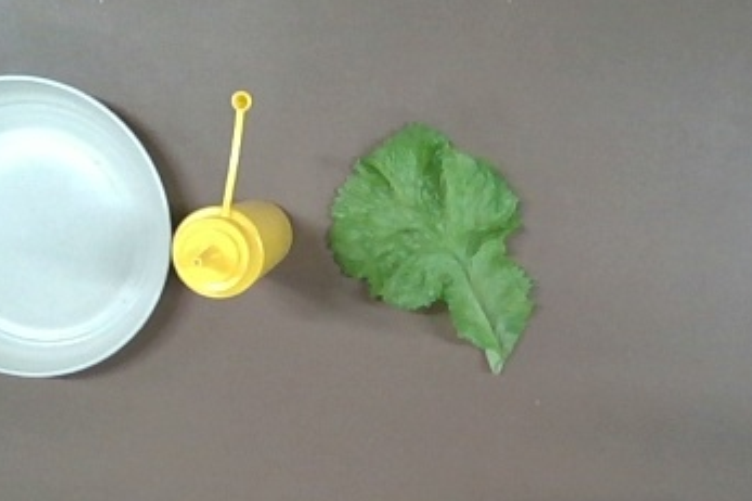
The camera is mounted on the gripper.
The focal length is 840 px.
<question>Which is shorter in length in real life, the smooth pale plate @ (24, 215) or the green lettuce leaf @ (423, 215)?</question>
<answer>green lettuce leaf</answer>
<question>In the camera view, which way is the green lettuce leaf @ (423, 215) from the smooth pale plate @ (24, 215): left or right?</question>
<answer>right</answer>
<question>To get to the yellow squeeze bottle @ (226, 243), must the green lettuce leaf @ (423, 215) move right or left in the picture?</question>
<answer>left</answer>
